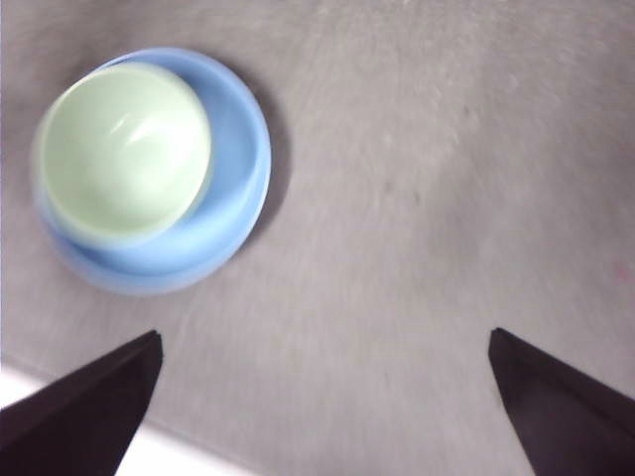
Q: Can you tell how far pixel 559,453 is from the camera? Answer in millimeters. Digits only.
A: 92
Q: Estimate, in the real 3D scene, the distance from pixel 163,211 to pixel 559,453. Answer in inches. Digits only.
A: 12.1
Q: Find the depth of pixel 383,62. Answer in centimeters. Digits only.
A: 36.3
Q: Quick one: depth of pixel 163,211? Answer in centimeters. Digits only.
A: 33.9
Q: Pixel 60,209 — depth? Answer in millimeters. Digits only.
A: 331
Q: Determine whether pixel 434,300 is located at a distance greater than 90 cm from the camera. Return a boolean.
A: false
